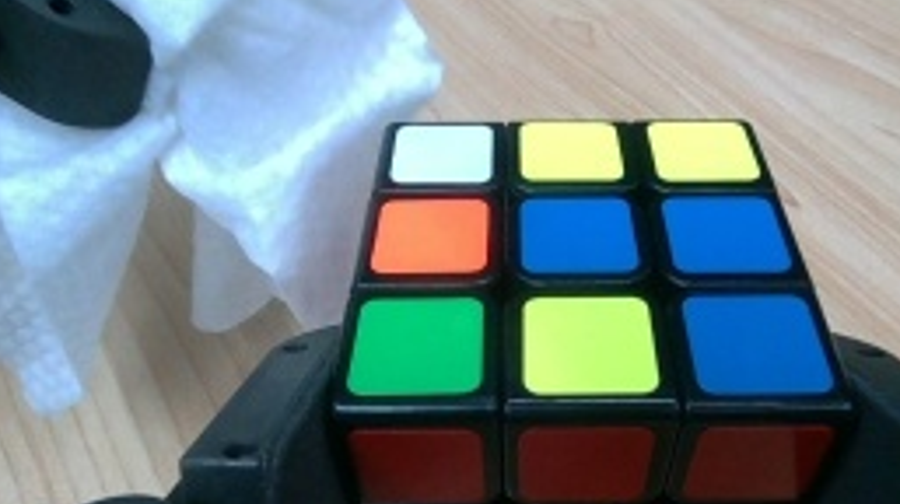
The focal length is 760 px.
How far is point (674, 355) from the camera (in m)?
0.074
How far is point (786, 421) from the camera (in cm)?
7.1
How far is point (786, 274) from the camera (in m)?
0.080
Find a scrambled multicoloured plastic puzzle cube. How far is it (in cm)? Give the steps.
Pixel: (579, 341)
Edges: (341, 372), (838, 372)
Apparent size = 838 − 341 = 497 px
True size ≈ 4.7 cm
Depth = focal length × true size / apparent size = 760 × 4.7 / 497 = 7.2 cm
